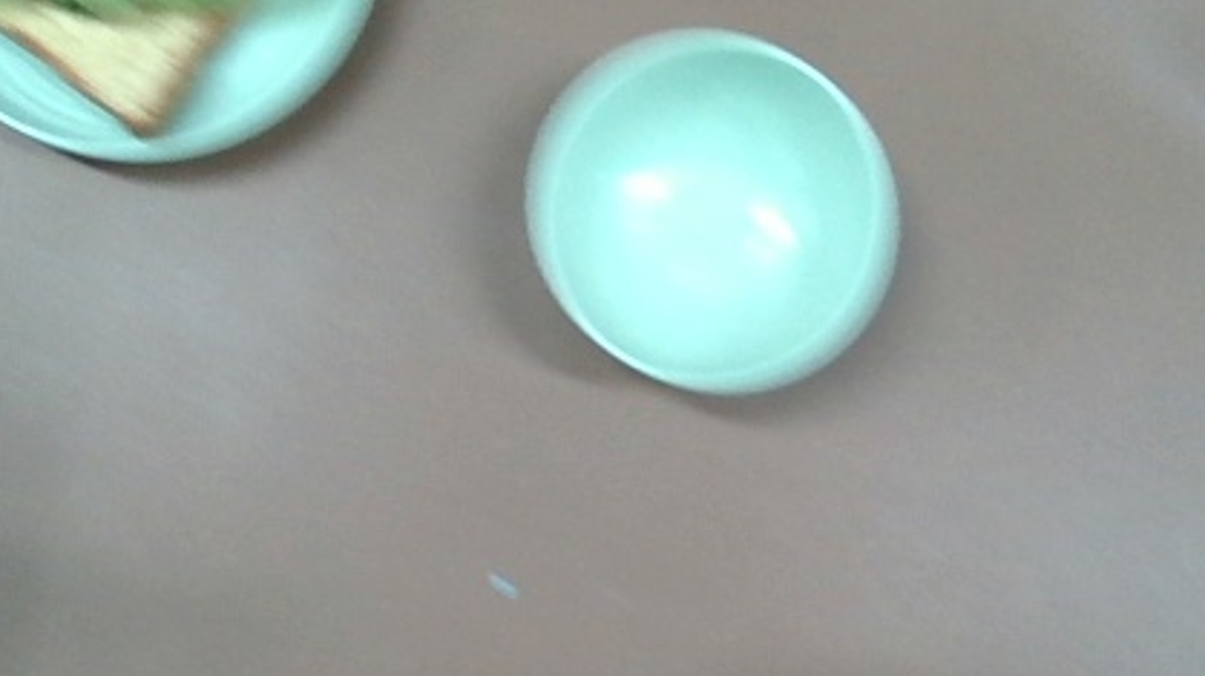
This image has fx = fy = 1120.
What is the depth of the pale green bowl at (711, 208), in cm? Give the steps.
Physical size: about 13.6 cm
Edges: (635, 367), (790, 56)
Size in the image = sqrt((790 - 635)^2 + (367 - 56)^2) = 347 px
Depth = focal length * physical size / size in the image = 1120 * 13.6 / 347 = 43.9 cm
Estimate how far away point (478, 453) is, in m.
0.474
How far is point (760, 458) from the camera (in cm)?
47.9
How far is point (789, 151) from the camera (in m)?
0.457
